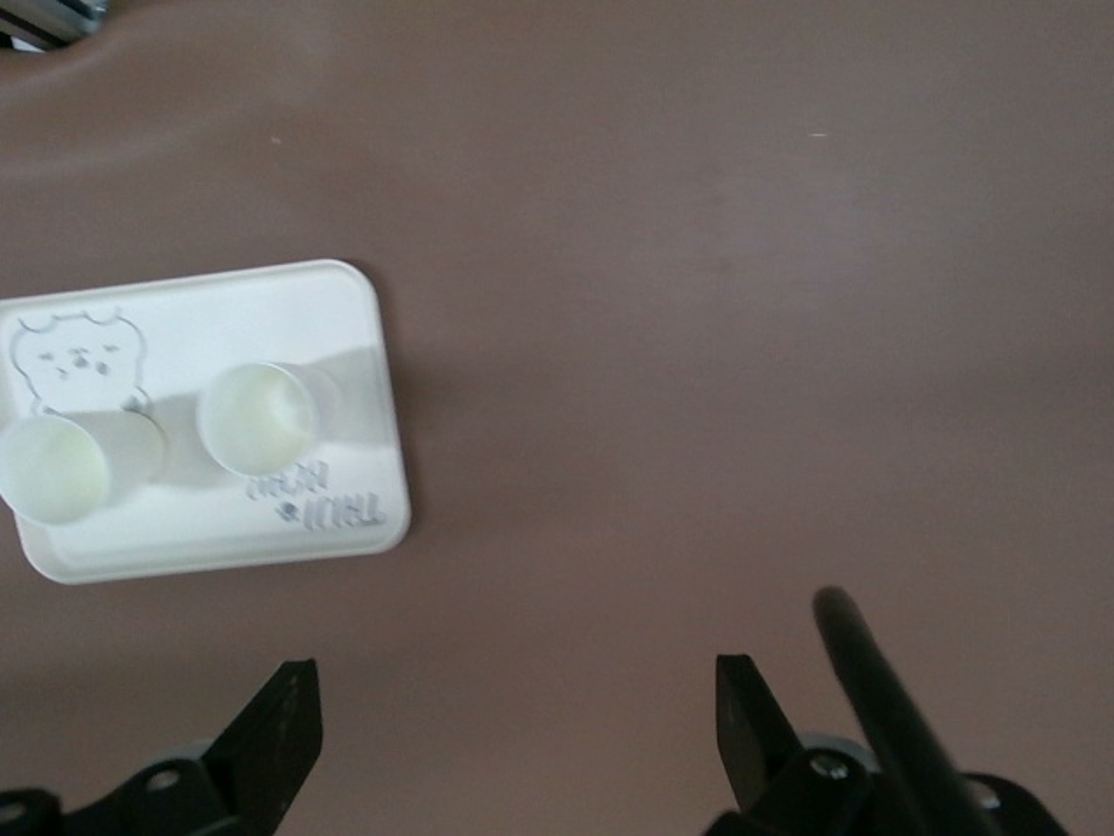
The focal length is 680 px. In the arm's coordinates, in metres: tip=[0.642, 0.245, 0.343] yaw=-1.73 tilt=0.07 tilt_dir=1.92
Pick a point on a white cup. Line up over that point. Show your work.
White cup: at (67, 465)
Spot straight below the gripper: (570, 430)
Error right in the image ≈ -0.346 m
Error up in the image ≈ -0.011 m
Image right, in the arm's axes = (cos(yaw), sin(yaw)) = (cos(-1.73), sin(-1.73)) = (-0.159, -0.987)
Image up, in the arm's axes = (-sin(yaw), cos(yaw)) = (0.987, -0.159)
Move = error right × image right + error up × image up = -0.346 × (-0.159, -0.987) + (-0.011) × (0.987, -0.159) = (0.044, 0.343) m
Goal = tip + move = (0.642, 0.245) + (0.044, 0.343) = (0.686, 0.588) m
Length of the move = √(0.044² + 0.343²) = 0.346 m
Lined up to begin with (within 0.02 m)? 0.346 ≥ 0.02, so no
